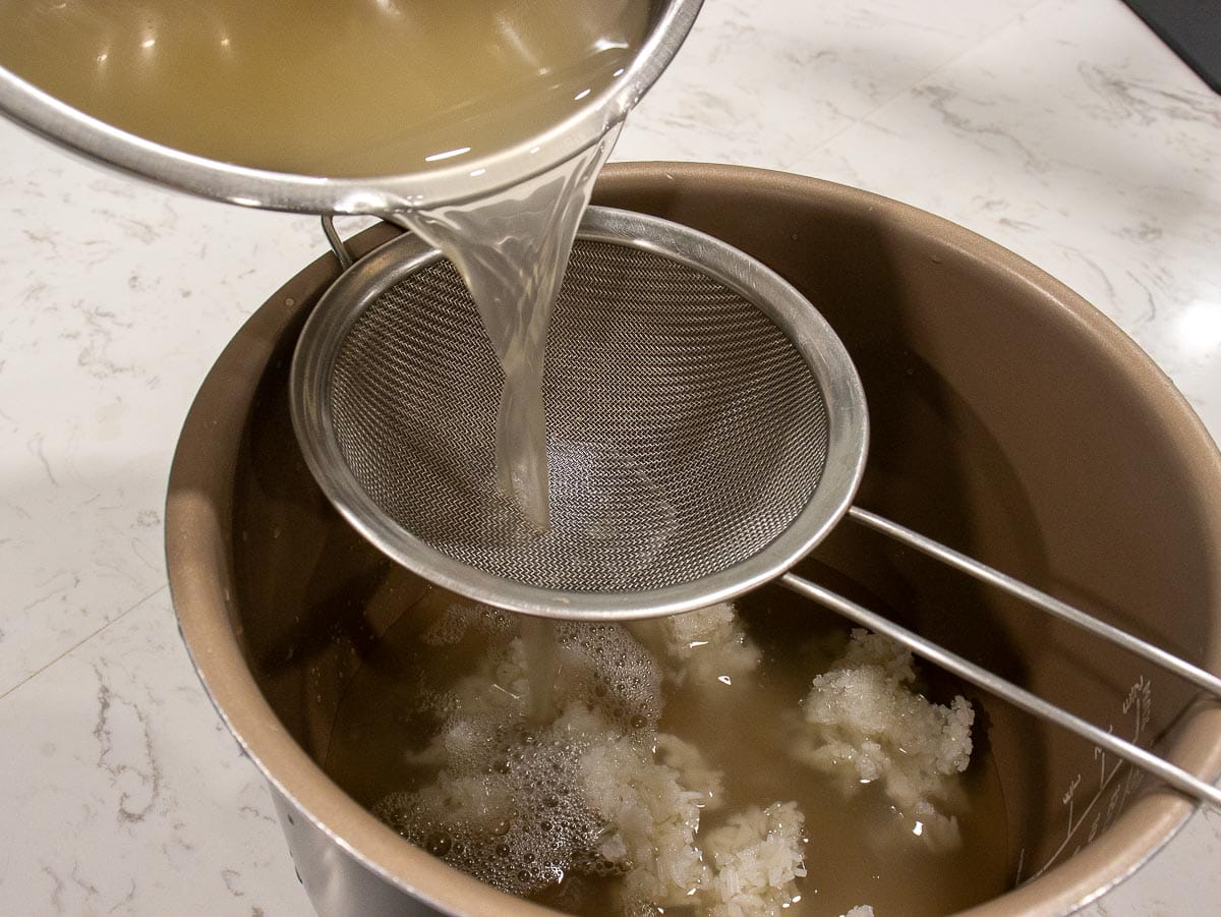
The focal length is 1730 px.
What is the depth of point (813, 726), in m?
0.420
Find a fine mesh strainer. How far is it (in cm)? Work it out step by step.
Location: (625, 419)
Edge pixels: (293, 409), (865, 439)
Size in pixels = sqrt((865 - 293)^2 + (439 - 409)^2) = 573 px
Physical size ≈ 13.6 cm
Distance = focal length * physical size / size in pixels = 1730 * 13.6 / 573 = 41.1 cm
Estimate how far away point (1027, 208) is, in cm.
52.1
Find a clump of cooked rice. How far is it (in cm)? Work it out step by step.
Location: (889, 733)
Edge pixels: (832, 665), (957, 843)
Size in pixels = sqrt((957 - 832)^2 + (843 - 665)^2) = 218 px
Physical size ≈ 5.2 cm
Distance = focal length * physical size / size in pixels = 1730 * 5.2 / 218 = 41.3 cm
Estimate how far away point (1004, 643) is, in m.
0.419
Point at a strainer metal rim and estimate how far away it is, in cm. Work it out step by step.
Location: (587, 604)
Edge pixels: (294, 417), (866, 427)
Size in pixels = sqrt((866 - 294)^2 + (427 - 417)^2) = 572 px
Physical size ≈ 12.5 cm
Distance = focal length * physical size / size in pixels = 1730 * 12.5 / 572 = 37.8 cm
